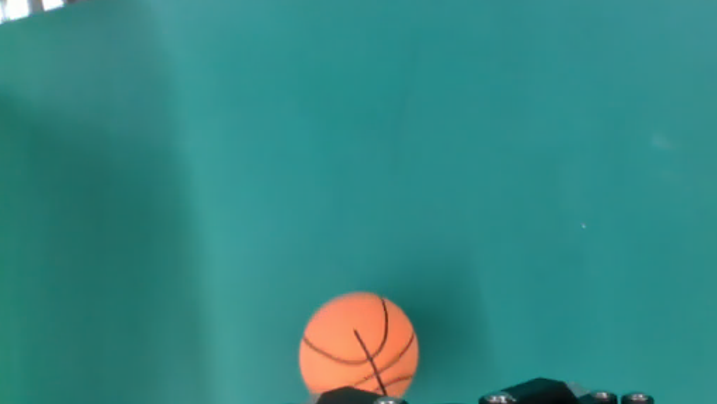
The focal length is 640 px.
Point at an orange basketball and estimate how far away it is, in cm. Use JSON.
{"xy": [357, 343], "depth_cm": 30.8}
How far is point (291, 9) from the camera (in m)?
0.374
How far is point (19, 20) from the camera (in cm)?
38.5
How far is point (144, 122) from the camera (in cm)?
37.7
